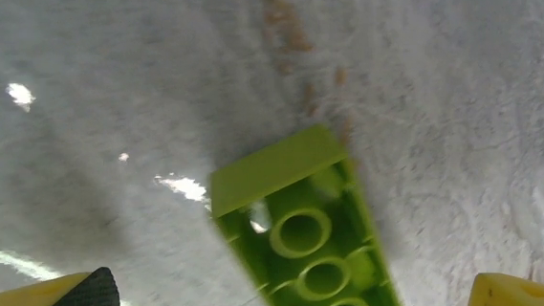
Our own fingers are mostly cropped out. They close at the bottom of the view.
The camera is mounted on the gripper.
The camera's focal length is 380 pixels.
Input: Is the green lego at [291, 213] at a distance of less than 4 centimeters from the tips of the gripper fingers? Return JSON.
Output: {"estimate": true}
